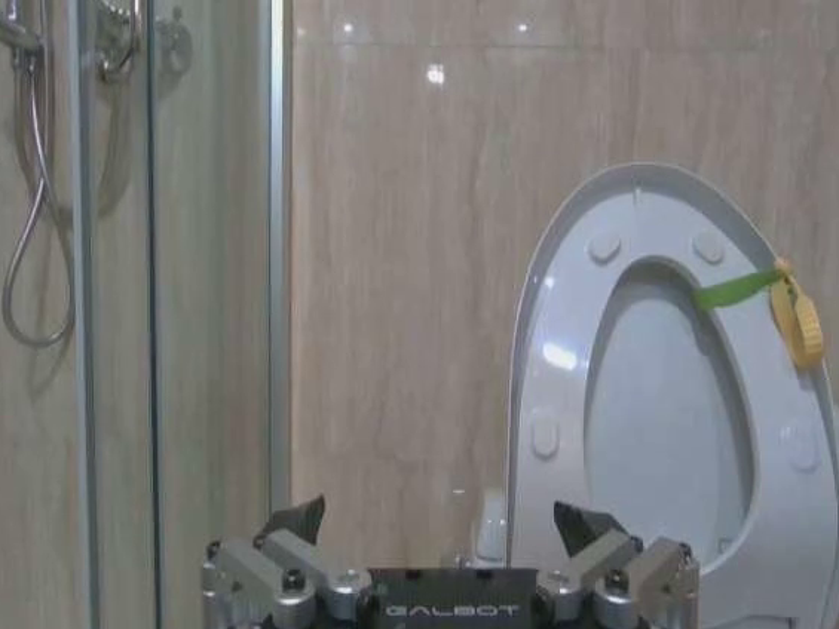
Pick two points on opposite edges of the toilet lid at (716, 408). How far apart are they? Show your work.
True size: about 37.3 cm
Endpoints: (512, 401), (831, 413)
Size in pixels = sqrt((831 - 512)^2 + (413 - 401)^2) = 319 px
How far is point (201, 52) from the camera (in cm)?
68.0
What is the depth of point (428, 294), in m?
0.924
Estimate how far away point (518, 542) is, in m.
0.581
